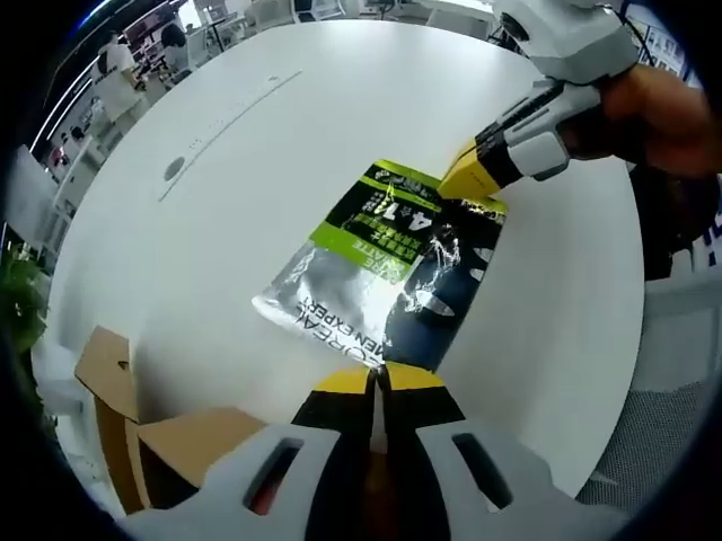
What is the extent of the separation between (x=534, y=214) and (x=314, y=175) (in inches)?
7.63

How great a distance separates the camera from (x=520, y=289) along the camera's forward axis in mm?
148

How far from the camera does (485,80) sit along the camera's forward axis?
0.260 meters

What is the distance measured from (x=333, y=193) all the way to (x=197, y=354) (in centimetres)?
17.0

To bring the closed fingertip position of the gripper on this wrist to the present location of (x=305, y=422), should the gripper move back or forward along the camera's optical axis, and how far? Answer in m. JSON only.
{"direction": "back", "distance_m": 0.059}

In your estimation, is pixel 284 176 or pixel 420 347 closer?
pixel 420 347

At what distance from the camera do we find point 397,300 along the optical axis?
0.473 feet

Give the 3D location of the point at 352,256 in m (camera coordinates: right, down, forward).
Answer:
(-0.012, -0.004, 0.157)

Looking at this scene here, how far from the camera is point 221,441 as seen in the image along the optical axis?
0.306ft

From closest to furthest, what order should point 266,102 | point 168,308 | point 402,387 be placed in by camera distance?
point 402,387 → point 168,308 → point 266,102

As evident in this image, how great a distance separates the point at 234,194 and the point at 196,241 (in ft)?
0.185

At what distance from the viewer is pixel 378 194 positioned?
0.176 metres

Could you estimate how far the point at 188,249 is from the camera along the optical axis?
174 mm

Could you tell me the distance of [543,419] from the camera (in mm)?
111

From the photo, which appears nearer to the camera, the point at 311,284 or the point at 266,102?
the point at 311,284

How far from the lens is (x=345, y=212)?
0.564 ft

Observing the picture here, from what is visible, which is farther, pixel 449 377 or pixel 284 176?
pixel 284 176

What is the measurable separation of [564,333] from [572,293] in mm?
35

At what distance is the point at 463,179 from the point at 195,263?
0.726ft

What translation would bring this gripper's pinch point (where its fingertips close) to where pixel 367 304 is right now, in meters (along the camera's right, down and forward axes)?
(0.000, -0.025, 0.019)

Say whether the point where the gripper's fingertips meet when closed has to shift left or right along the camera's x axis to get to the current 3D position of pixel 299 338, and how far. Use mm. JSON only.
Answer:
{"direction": "left", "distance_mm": 44}

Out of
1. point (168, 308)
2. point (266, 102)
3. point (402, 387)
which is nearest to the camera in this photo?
point (402, 387)

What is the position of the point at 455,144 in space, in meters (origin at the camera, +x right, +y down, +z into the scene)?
(0.080, -0.112, 0.200)

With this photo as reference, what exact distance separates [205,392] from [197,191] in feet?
0.651

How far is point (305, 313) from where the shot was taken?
0.461 ft

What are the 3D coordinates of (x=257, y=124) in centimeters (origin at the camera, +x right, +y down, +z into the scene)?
(-13.7, -16.6, 23.2)

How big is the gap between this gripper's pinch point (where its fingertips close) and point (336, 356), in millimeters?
25
